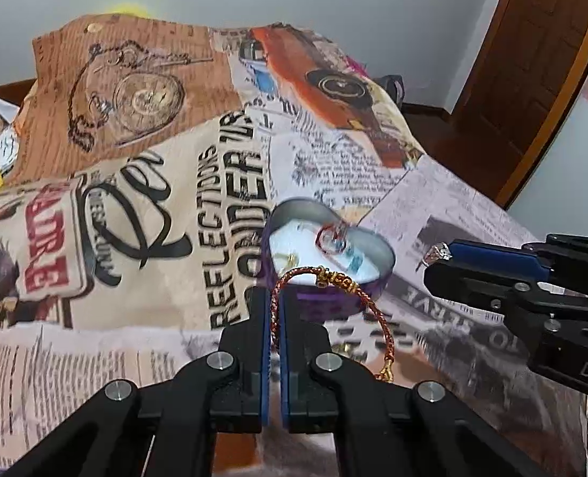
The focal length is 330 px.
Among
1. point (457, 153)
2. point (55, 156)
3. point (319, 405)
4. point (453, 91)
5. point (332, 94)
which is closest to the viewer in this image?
point (319, 405)

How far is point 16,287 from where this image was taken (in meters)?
0.186

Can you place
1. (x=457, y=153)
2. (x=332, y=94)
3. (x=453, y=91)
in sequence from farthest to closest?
1. (x=453, y=91)
2. (x=457, y=153)
3. (x=332, y=94)

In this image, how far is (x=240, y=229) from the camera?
275 millimetres

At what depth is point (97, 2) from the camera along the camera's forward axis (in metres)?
0.891

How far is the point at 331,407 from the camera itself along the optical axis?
0.231 feet

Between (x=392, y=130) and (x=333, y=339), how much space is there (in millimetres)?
547

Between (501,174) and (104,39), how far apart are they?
6.936 ft

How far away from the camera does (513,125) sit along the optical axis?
1593 mm

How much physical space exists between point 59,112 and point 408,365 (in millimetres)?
612

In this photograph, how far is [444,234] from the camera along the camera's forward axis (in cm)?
31.8

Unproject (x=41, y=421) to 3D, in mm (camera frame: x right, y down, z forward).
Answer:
(-143, 111, 126)

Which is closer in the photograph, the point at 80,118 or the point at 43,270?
the point at 43,270

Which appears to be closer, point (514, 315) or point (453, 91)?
point (514, 315)

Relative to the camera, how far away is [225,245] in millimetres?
267

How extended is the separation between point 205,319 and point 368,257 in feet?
0.422

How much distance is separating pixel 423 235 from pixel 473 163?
6.099 feet

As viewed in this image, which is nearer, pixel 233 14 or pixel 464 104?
pixel 233 14

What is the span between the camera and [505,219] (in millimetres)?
366

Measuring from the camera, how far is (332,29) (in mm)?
1409

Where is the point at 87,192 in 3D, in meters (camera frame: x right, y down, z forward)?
(-0.187, -0.039, 0.255)

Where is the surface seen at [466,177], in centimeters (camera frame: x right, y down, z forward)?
(99.3, -33.1, 167.9)

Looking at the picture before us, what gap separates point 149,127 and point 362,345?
46.5 cm
